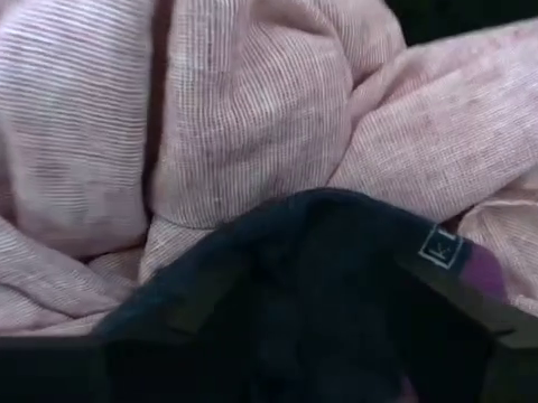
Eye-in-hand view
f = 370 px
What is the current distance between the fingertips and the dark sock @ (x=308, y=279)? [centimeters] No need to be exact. 1
